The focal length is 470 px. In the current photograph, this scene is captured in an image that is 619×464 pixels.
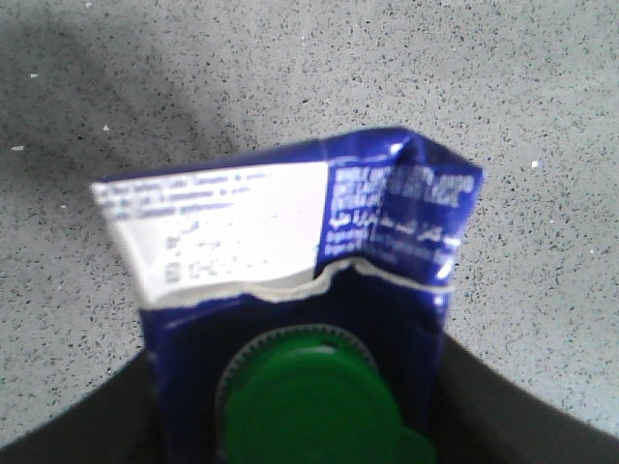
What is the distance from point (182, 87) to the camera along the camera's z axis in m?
0.293

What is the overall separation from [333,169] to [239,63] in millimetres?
241

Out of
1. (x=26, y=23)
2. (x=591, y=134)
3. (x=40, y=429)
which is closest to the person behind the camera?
(x=40, y=429)

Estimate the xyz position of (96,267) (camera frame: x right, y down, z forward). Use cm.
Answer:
(-12.4, 3.3, 27.6)

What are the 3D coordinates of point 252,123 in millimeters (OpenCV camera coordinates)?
(-36, -54, 294)

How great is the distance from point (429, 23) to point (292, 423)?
294 mm

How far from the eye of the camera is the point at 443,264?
80 millimetres

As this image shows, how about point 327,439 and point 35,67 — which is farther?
point 35,67

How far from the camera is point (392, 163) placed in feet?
0.269

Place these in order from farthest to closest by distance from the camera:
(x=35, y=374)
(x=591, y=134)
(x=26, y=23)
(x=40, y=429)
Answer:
1. (x=591, y=134)
2. (x=26, y=23)
3. (x=35, y=374)
4. (x=40, y=429)

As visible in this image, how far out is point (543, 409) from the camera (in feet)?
0.234

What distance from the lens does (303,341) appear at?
81mm

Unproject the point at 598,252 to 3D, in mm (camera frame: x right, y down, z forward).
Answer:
(181, 27, 302)

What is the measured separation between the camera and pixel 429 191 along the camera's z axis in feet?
0.256

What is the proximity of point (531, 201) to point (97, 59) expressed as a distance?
283 millimetres

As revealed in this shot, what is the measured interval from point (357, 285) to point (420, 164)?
0.99 inches

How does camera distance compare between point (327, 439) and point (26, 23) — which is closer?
point (327, 439)

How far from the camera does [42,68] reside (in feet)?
0.943

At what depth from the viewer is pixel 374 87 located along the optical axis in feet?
0.995

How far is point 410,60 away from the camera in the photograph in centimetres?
30.7

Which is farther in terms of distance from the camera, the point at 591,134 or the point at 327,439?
the point at 591,134

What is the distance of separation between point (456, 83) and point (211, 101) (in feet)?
0.514
